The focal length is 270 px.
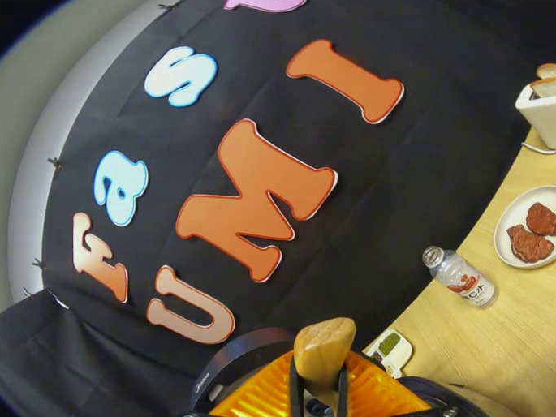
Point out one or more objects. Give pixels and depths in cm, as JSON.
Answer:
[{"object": "wooden spoon", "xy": [322, 350], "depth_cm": 9.4}]

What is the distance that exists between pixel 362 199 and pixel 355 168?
90 mm

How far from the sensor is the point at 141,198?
2.278ft

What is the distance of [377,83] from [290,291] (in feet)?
2.205

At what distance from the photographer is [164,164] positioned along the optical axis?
2.189ft

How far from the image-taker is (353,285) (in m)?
0.648

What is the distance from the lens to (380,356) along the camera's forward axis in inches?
22.26

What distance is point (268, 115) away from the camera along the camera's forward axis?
1.999 feet

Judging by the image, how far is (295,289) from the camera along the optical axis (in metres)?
0.671

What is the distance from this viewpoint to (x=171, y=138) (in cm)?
65.4

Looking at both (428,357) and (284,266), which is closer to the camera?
(428,357)

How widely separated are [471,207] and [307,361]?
70.4 cm

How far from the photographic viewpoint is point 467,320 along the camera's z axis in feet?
1.271

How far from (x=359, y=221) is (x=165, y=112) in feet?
2.074

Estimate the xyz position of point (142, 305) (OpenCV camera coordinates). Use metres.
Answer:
(-0.491, 0.362, 0.764)

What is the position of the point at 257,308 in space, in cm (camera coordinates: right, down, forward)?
(-6.6, 32.5, 70.0)

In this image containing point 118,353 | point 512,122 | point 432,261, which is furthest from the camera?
point 118,353

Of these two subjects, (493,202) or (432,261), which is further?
(493,202)
